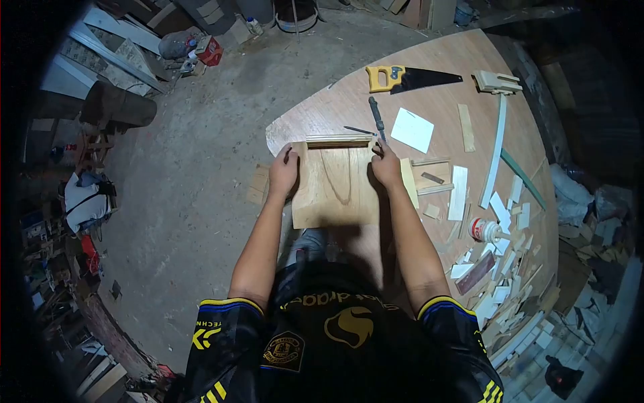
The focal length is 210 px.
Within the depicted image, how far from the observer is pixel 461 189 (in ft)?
2.106

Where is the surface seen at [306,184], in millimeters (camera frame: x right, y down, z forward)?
(-80, -72, 614)

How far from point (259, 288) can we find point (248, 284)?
0.076 ft

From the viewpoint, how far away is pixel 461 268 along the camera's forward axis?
70.4 centimetres

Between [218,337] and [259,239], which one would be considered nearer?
[218,337]

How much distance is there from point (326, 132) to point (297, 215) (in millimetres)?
268

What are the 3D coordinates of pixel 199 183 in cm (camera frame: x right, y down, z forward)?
(-102.2, -19.3, 133.6)

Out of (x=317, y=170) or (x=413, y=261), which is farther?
(x=317, y=170)

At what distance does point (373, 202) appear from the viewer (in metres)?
0.629

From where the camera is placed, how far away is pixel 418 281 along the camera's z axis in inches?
14.11

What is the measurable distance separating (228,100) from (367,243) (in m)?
1.423

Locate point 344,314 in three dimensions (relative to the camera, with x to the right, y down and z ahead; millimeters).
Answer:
(18, 175, 310)

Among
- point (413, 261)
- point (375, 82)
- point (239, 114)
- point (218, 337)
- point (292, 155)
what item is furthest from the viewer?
point (239, 114)

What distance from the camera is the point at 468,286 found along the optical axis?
71.0 centimetres

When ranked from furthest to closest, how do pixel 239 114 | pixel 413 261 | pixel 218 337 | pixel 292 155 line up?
pixel 239 114, pixel 292 155, pixel 413 261, pixel 218 337

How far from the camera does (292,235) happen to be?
4.608 ft

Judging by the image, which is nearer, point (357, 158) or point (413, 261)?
point (413, 261)

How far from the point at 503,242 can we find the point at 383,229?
0.627m

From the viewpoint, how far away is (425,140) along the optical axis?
2.017 feet

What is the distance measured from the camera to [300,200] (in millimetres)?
616

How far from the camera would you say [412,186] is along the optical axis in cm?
61.5

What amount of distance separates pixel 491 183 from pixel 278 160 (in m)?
0.781

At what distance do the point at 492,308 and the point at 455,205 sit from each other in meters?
0.680
